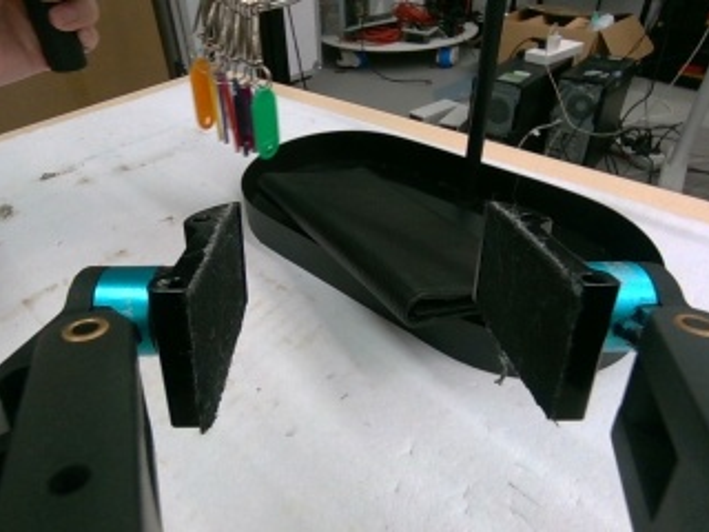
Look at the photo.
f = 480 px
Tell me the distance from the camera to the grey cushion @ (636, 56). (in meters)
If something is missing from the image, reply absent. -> absent
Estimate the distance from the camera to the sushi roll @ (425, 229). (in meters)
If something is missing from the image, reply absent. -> absent
